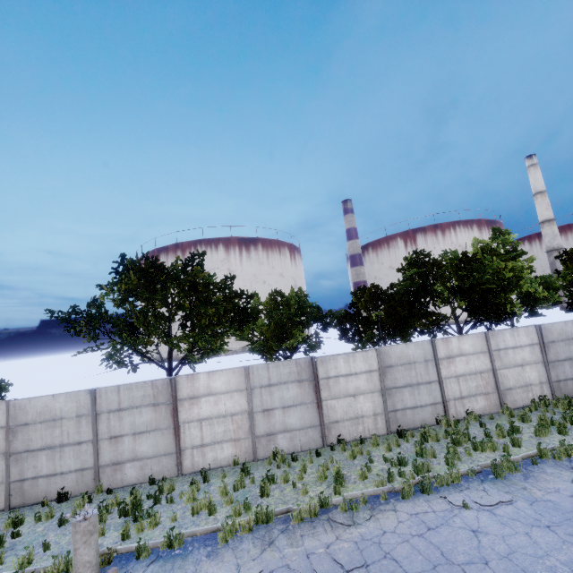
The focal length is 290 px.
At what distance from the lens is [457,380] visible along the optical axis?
1333cm

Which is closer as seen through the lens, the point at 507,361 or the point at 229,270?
the point at 507,361

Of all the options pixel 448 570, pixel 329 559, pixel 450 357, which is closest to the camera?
pixel 448 570

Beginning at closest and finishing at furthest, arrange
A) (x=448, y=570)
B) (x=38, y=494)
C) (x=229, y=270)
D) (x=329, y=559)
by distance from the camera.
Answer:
(x=448, y=570)
(x=329, y=559)
(x=38, y=494)
(x=229, y=270)

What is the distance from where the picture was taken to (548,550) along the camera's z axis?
5855 millimetres

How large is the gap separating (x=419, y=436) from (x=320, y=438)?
4.02 m

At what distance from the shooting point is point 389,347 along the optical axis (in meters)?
13.1

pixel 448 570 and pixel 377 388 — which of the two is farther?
pixel 377 388

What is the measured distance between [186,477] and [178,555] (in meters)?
4.12

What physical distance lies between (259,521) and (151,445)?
5.49 meters

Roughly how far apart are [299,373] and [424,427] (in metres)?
6.15

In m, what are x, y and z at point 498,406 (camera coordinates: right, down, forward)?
(9.93, 5.60, 13.43)

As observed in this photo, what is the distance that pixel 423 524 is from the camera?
6.99 meters

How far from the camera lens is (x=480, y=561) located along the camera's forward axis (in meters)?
5.79

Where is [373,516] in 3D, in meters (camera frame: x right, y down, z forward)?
(2.28, 6.01, 7.49)

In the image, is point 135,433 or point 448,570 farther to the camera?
point 135,433

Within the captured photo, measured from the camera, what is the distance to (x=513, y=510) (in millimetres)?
7070

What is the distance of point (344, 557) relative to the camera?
626 centimetres

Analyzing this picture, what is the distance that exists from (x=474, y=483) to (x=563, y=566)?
2815 millimetres

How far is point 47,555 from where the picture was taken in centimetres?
753

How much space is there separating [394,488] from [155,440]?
8618mm

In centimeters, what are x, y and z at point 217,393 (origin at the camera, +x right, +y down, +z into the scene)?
(-283, 436, 1168)

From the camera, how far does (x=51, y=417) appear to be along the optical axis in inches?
417
